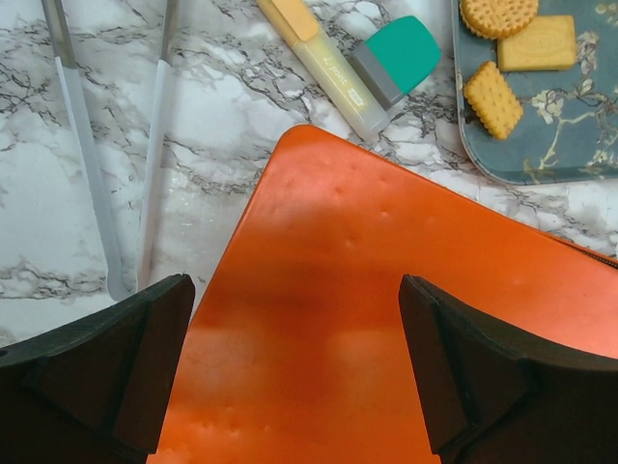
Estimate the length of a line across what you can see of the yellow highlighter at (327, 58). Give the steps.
True span ≈ 2.2 cm
Edges: (311, 72), (338, 51)
Span in pixels = √((338 − 311)² + (72 − 51)²) = 34 px
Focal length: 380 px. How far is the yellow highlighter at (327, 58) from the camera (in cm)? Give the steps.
Distance from the camera = focal length × true span / span in pixels = 380 × 2.2 / 34 = 24.6 cm
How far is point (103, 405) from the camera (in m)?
0.09
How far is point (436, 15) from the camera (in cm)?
26.4
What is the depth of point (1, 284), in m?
0.24
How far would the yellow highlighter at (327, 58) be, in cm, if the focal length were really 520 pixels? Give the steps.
Distance from the camera = focal length × true span / span in pixels = 520 × 2.2 / 34 = 33.6 cm
